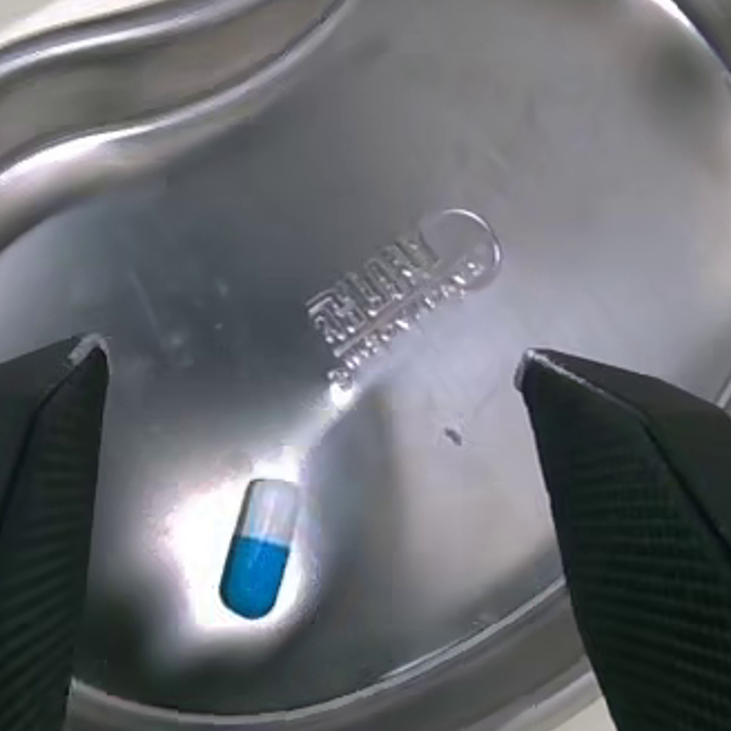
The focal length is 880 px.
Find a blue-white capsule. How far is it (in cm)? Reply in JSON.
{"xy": [257, 560], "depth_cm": 12.8}
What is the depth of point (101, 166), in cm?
13.9
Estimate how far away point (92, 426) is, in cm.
10.3
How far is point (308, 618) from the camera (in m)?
0.128
